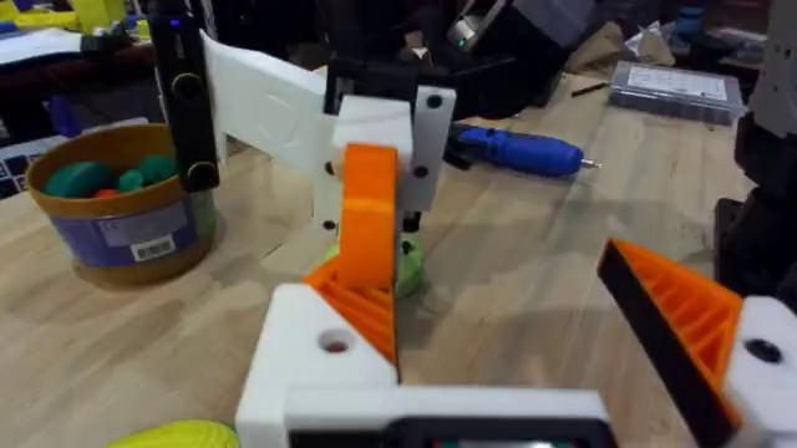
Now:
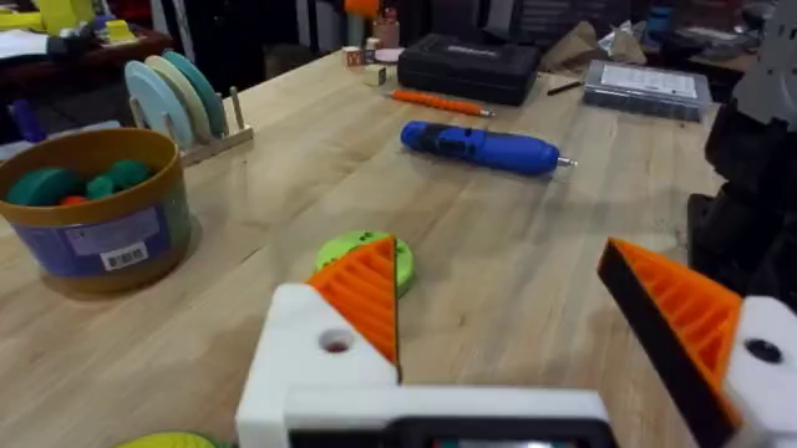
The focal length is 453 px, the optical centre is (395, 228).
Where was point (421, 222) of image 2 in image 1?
[441, 221]
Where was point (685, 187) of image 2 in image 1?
[713, 191]
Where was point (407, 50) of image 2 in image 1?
[430, 51]
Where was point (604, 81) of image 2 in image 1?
[631, 83]
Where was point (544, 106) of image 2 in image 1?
[568, 107]
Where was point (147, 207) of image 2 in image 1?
[175, 201]
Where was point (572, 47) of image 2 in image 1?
[598, 48]
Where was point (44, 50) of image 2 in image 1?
[77, 48]
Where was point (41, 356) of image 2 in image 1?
[73, 342]
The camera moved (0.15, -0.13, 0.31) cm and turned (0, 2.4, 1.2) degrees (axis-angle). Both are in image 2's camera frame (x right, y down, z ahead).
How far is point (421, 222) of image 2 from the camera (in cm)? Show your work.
In image 1: (441, 221)
Lens distortion: small
Corrected for the turn = (441, 221) rotated by (0, -2.4, -1.2) degrees = (422, 220)
Parallax in y = 220 − 222 = -2 px, too small to triangulate
Estimated depth ≈ 49.5 cm
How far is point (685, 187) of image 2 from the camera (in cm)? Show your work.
In image 1: (713, 191)
Lens distortion: small
Corrected for the turn = (713, 191) rotated by (0, -2.4, -1.2) degrees = (685, 186)
Parallax in y = 186 − 187 = -1 px, too small to triangulate
Estimated depth ≈ 56.8 cm
